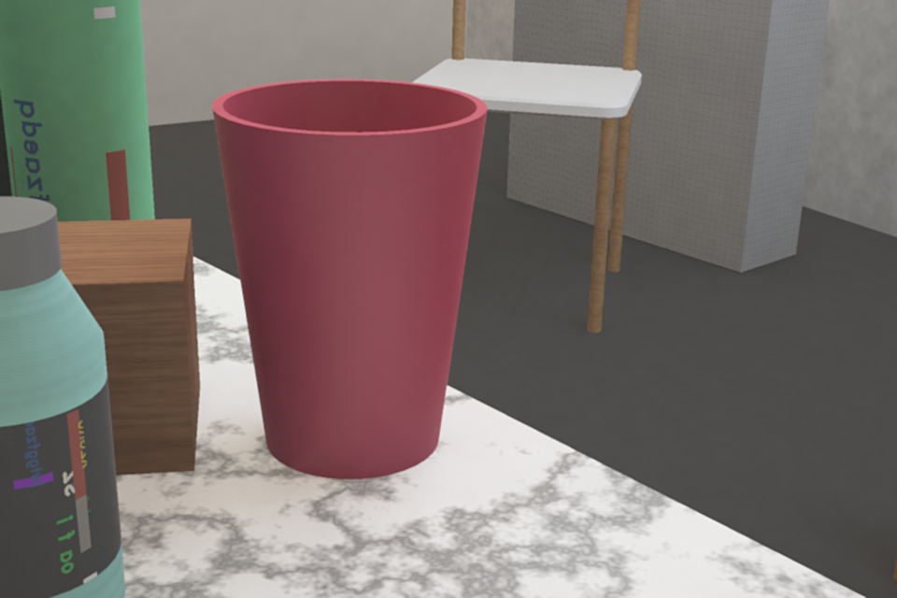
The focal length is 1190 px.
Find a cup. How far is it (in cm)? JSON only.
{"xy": [350, 261], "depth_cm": 33.2}
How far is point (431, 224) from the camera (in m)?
0.336
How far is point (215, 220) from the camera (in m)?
3.037
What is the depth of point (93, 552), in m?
0.286
